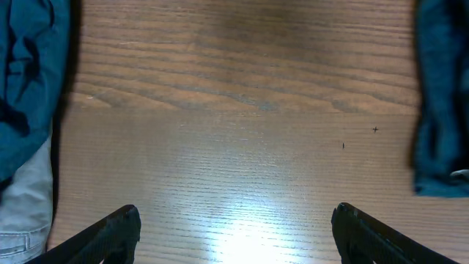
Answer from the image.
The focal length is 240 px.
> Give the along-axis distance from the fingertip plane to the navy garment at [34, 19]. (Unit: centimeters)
18 centimeters.
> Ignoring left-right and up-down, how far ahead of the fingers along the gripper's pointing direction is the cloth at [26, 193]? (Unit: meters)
0.12 meters or so.
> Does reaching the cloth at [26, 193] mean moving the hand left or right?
My answer: left.
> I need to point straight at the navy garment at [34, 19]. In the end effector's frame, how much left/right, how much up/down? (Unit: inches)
Move the gripper 8 inches left and 3 inches up.
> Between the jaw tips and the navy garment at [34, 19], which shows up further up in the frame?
The navy garment at [34, 19] is further up in the frame.
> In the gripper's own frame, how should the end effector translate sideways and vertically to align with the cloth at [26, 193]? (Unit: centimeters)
To center the cloth at [26, 193] on the tool axis, the gripper moves 21 centimeters left and 9 centimeters down.
